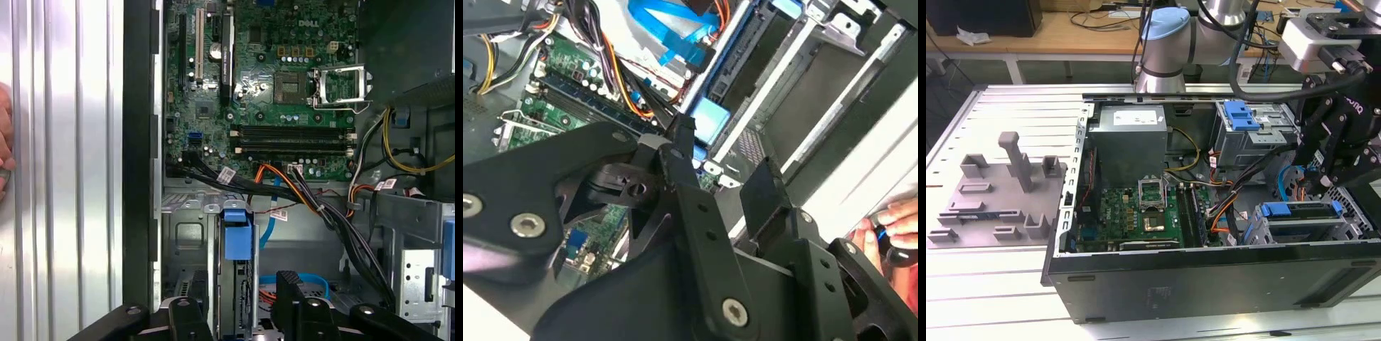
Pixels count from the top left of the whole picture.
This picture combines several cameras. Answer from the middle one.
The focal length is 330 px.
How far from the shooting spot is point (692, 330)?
0.065 meters

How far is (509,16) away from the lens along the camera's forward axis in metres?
0.259

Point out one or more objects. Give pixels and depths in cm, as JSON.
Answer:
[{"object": "blue latch", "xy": [708, 120], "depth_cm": 21.7}]

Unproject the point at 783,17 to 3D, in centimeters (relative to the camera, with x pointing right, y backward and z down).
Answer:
(5.5, -18.8, -9.0)

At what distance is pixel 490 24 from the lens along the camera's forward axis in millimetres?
235

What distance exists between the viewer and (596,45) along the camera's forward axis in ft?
0.921

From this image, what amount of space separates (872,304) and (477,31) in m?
0.273

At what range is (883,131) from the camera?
0.376 meters

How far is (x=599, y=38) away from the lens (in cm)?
27.5

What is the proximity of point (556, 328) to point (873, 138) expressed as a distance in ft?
1.352

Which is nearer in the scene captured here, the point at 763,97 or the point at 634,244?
the point at 634,244

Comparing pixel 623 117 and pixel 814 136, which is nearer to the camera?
pixel 814 136

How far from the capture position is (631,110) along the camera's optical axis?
0.340m

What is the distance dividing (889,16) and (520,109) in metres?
0.365

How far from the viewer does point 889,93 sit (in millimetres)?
184

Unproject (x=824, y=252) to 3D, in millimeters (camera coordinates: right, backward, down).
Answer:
(41, -98, 26)

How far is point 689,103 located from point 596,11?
0.125m

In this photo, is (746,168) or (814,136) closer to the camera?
(814,136)
